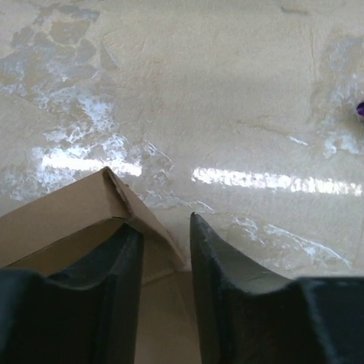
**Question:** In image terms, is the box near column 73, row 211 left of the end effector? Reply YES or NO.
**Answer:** YES

